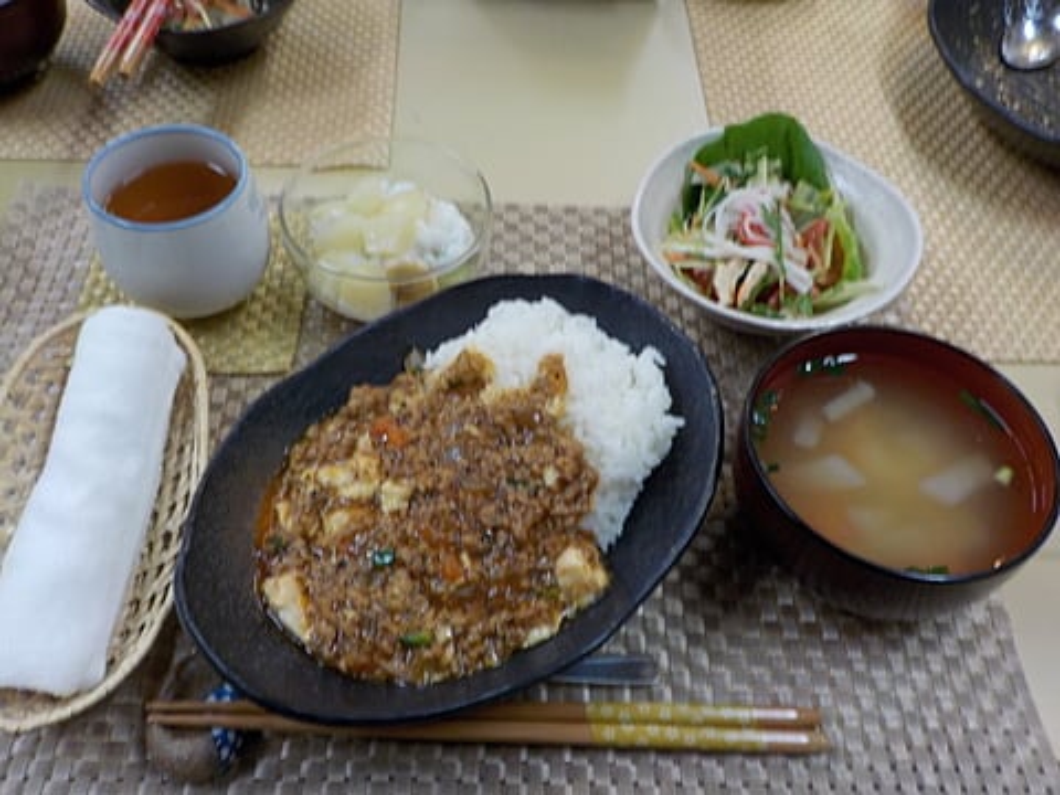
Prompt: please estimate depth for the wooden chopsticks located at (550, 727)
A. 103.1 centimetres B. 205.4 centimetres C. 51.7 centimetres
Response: C

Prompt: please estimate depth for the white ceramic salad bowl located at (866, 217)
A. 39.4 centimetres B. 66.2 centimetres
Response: B

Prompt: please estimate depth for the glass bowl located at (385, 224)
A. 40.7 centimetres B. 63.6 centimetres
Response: B

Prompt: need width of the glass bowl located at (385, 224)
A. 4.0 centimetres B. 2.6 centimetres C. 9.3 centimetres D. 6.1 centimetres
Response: C

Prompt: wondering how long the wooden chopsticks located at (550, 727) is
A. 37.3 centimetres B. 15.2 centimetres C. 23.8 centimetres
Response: C

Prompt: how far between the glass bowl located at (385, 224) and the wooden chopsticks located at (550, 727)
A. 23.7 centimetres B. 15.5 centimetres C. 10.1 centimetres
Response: A

